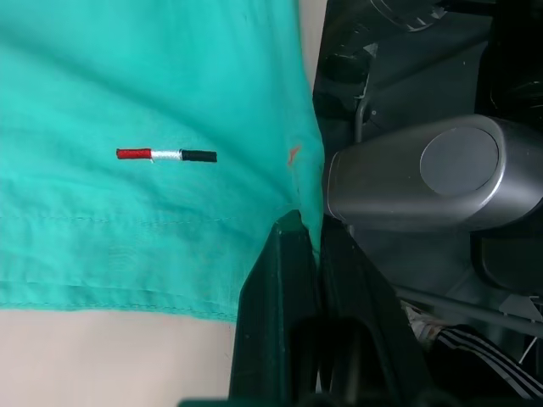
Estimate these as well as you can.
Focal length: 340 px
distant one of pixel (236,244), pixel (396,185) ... pixel (396,185)
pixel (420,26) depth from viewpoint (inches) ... 17.2
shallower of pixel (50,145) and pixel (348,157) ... pixel (50,145)
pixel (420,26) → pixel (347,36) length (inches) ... 3.8
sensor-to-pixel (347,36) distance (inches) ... 18.8
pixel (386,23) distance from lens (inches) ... 16.9
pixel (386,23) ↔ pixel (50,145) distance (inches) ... 17.4
